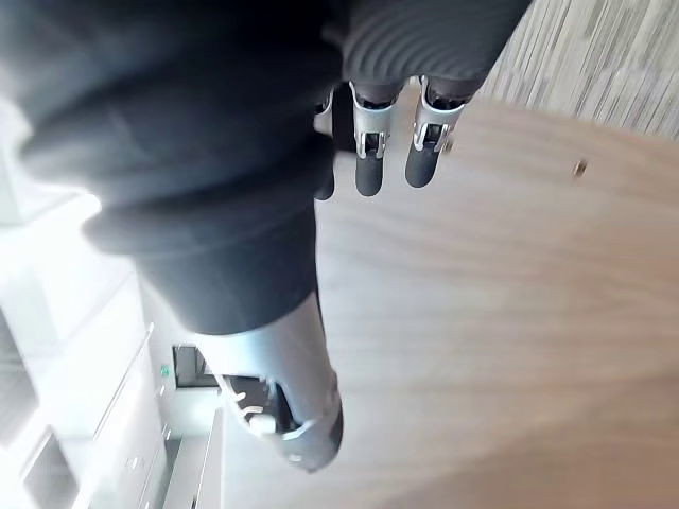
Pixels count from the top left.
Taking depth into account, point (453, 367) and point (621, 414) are 18 centimeters apart.
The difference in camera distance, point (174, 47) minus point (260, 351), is -3 centimeters.
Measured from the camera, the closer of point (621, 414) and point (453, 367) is point (453, 367).
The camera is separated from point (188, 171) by 5 centimeters.
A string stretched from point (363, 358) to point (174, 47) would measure 21 centimeters.
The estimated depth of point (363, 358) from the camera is 23 centimeters.
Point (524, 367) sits 25 centimeters from the camera.
